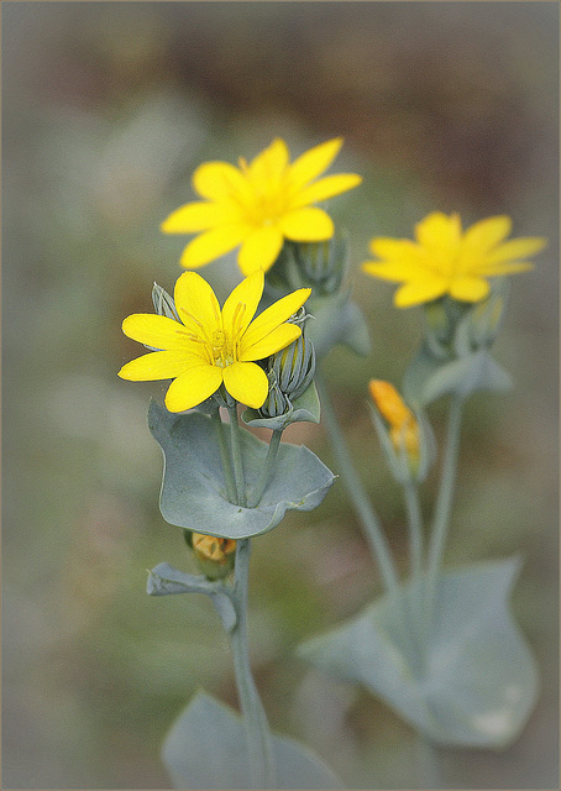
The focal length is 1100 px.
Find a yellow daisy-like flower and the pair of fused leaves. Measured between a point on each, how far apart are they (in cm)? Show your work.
Yellow daisy-like flower: pixel (260, 204), depth ≈ 9.1 cm
Pair of fused leaves: pixel (442, 658), depth ≈ 10.0 cm
Gap across the image ≈ 4.3 cm
Depth gap = 10.0 - 9.1 = 0.9 cm
Straight-line distance = sqrt(gap across the image^2 + depth gap^2) = sqrt(4.3^2 + 0.9^2) = 4.4 cm
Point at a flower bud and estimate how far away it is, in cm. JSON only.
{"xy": [289, 371], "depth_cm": 7.1}
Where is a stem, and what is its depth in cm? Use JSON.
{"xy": [248, 685], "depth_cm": 7.8}
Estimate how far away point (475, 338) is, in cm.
8.9
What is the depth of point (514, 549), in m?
0.128
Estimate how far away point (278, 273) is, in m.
0.089
